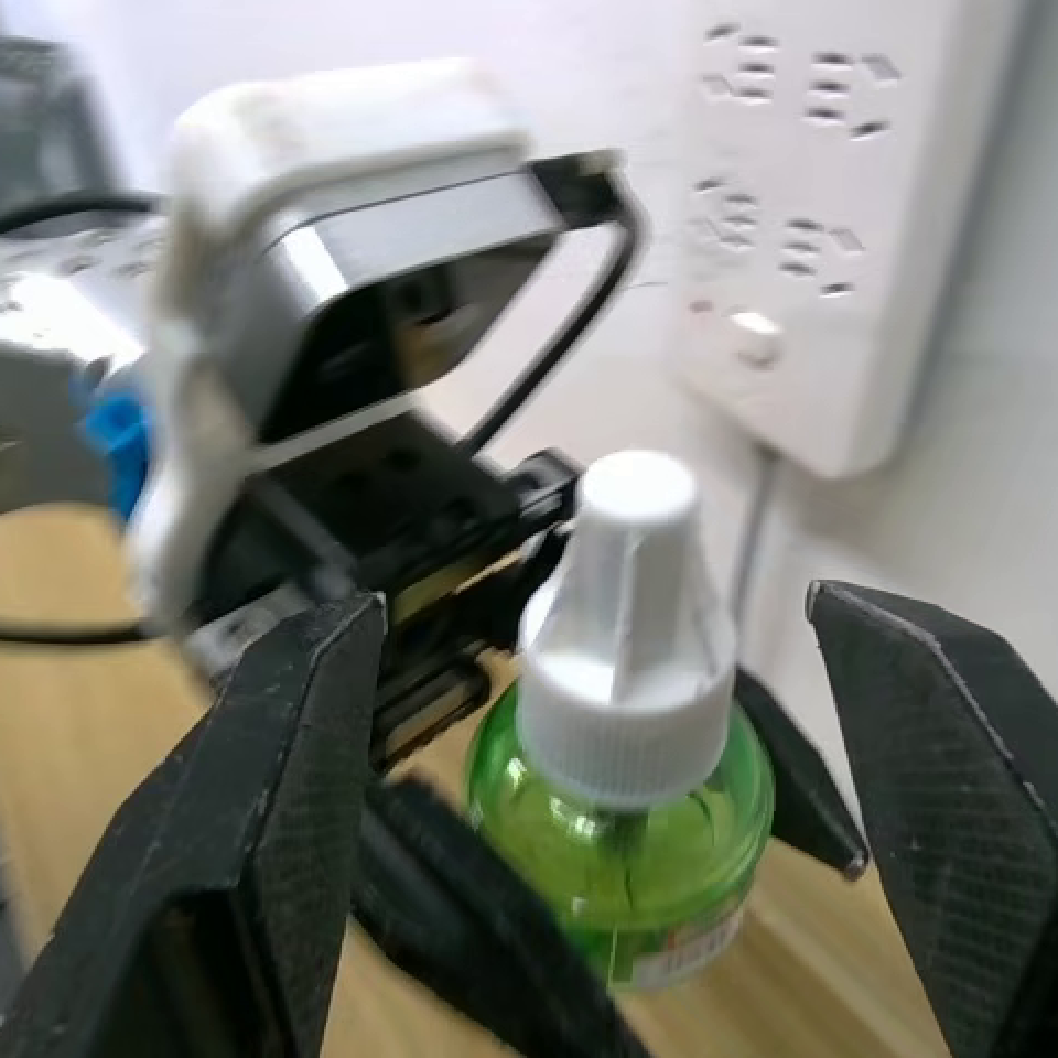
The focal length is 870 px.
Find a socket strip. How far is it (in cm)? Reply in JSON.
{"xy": [838, 111], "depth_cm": 21.0}
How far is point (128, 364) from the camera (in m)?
0.181
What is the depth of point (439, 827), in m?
0.117
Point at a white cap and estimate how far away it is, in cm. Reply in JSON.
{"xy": [627, 633], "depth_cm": 10.9}
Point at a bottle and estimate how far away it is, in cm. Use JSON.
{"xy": [622, 787], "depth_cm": 12.0}
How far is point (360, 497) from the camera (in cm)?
15.6
